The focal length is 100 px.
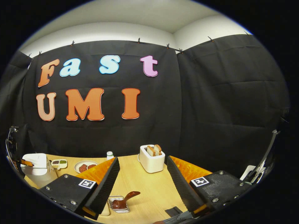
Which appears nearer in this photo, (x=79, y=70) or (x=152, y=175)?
(x=152, y=175)

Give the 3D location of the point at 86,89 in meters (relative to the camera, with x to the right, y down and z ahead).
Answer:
(-0.518, -0.212, 0.699)

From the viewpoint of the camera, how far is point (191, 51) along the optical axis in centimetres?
82.2

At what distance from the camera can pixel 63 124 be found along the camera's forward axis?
63.6 cm

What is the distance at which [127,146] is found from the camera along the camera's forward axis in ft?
2.845

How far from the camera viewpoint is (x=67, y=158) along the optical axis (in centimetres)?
58.5

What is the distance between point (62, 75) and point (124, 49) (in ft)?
2.166

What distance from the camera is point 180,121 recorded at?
3.375 feet

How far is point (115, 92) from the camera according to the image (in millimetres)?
789

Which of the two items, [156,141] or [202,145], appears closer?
[202,145]

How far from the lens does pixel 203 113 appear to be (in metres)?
0.779

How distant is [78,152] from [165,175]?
2.615 ft

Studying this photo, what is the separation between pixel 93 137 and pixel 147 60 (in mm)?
973

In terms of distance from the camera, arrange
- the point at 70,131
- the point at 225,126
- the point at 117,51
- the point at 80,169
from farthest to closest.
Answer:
the point at 117,51 → the point at 70,131 → the point at 225,126 → the point at 80,169

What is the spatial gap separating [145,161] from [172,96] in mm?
723

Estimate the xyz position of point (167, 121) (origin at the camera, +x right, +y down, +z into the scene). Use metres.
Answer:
(0.182, 0.110, 0.983)

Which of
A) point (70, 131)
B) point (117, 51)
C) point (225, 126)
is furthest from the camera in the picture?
point (117, 51)

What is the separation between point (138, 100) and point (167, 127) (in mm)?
421

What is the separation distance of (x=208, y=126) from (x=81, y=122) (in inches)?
42.23

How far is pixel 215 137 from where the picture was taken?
2.159 ft

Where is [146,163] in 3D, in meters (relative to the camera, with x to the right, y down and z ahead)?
(-0.016, 0.369, 0.562)

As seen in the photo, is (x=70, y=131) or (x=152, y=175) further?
(x=70, y=131)

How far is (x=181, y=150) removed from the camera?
0.960 m
